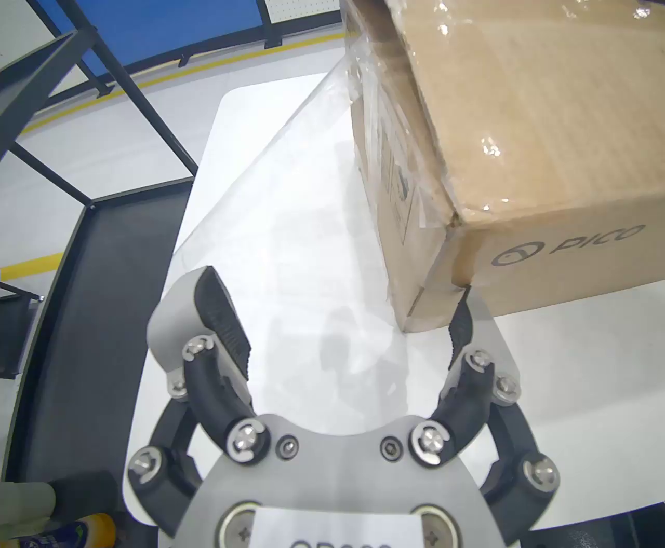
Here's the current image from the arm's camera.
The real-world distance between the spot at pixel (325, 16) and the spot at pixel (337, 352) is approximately 2391 millimetres.
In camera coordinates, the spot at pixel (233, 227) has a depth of 295 millimetres.
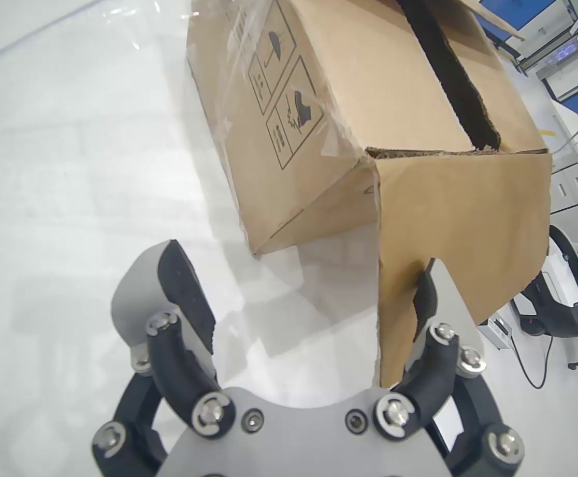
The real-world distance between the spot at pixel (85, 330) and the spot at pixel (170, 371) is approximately 149 millimetres.
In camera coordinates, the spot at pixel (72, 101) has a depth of 210 millimetres.
